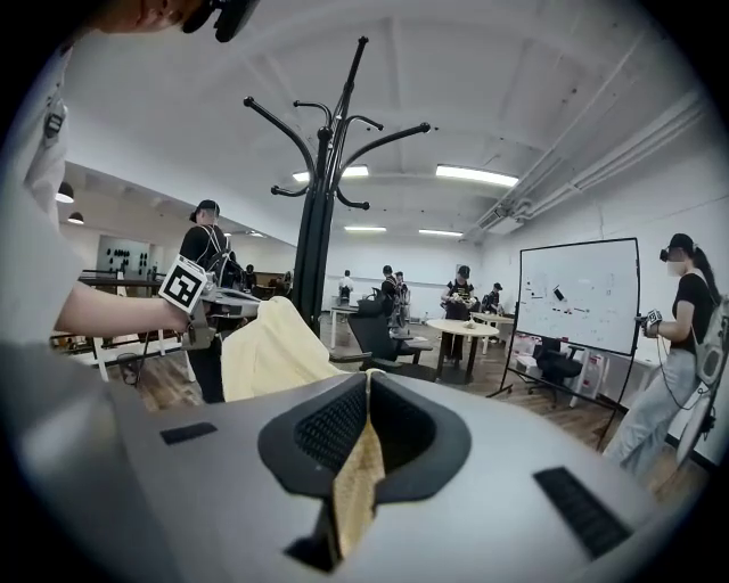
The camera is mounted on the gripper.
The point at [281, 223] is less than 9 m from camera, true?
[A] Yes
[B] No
[A]

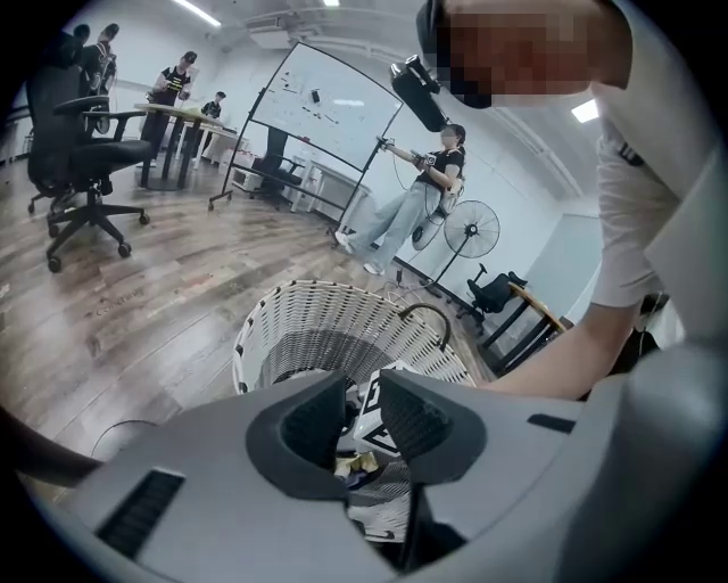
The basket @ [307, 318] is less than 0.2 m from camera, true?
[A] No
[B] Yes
[A]

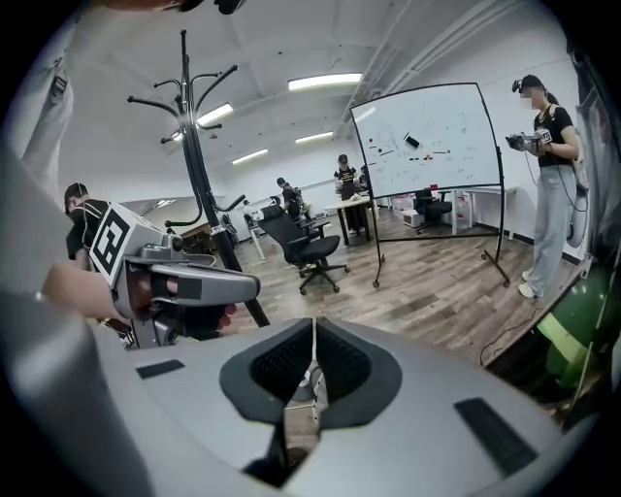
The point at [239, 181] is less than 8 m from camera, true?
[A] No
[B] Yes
[B]

